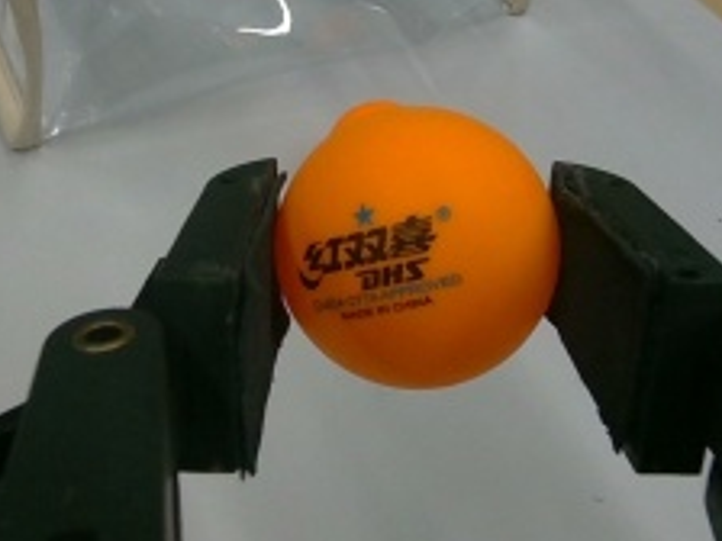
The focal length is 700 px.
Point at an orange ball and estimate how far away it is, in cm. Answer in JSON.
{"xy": [417, 220], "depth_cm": 7.1}
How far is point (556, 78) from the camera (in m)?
0.320
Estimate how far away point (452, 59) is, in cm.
31.7
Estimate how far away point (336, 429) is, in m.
0.205
